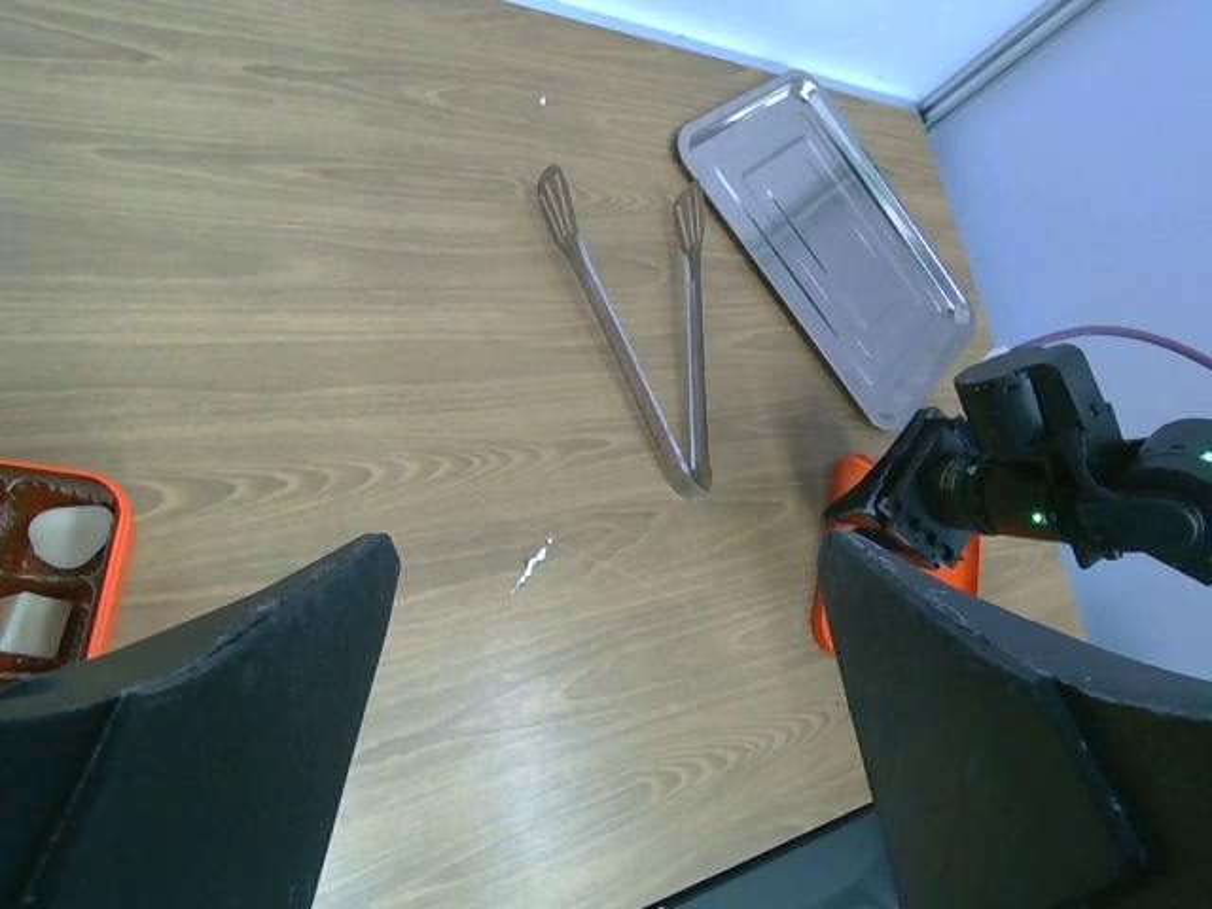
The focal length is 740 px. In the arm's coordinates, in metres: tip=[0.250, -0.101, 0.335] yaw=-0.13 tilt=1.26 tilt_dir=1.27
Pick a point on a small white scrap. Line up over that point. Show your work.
Small white scrap: at (544, 548)
Where the gripper would land: (340, 660)
Error right in the picture ≈ 0.124 m
Error up in the picture ≈ 0.078 m
Picture right, in the arm's axes = (cos(yaw), sin(yaw)) = (cos(-0.13), sin(-0.13)) = (0.992, -0.130)
Picture up, in the arm's axes = (-sin(yaw), cos(yaw)) = (0.130, 0.992)
Move = error right × picture right + error up × picture up = 0.124 × (0.992, -0.130) + 0.078 × (0.130, 0.992) = (0.133, 0.061) m
Target = tip + move = (0.250, -0.101) + (0.133, 0.061) = (0.383, -0.040) m
Length of the move = √(0.133² + 0.061²) = 0.146 m
Already lined up (within 0.02 m)? 0.146 ≥ 0.02, so no
